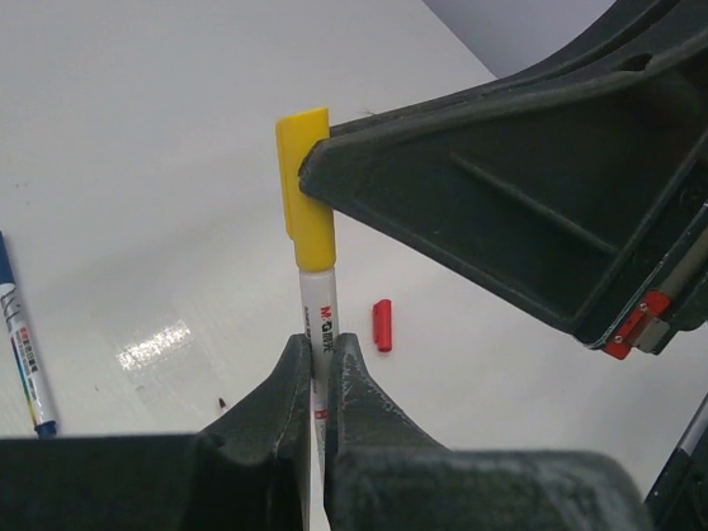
Seen from the camera, the spot at pixel [694, 276] lies at a depth of 11.9 centimetres.
The actual distance between the spot at pixel [517, 436] and the spot at pixel [694, 276] is close to 30.0 centimetres.
For the spot at pixel [166, 199] versus the spot at pixel [352, 110], the deeper object is the spot at pixel [352, 110].
Of the spot at pixel [517, 436] and the spot at pixel [511, 313], the one nearer the lens is the spot at pixel [517, 436].
The picture puts the spot at pixel [182, 60] at a depth of 47.0 centimetres.
Relative to the camera, the spot at pixel [695, 333] sits at a depth of 53.5 centimetres.
A string stretched from the spot at pixel [182, 60] to the spot at pixel [166, 199] would measure 17.1 centimetres.
